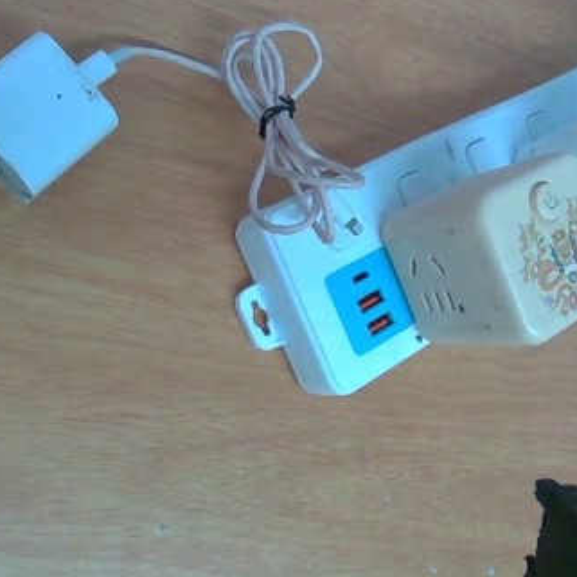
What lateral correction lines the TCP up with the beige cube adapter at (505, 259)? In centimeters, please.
8.8cm to the right

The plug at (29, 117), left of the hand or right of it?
left

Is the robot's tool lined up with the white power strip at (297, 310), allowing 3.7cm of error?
no

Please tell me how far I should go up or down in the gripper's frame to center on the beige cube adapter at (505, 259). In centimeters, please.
2.5cm down

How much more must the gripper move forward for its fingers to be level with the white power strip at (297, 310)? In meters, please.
0.163m

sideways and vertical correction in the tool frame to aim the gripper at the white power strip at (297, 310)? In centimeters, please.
2.2cm to the right, then 5.7cm down

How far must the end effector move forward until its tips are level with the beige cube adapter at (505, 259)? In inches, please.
5.5in

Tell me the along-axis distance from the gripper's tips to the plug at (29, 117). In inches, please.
6.3in

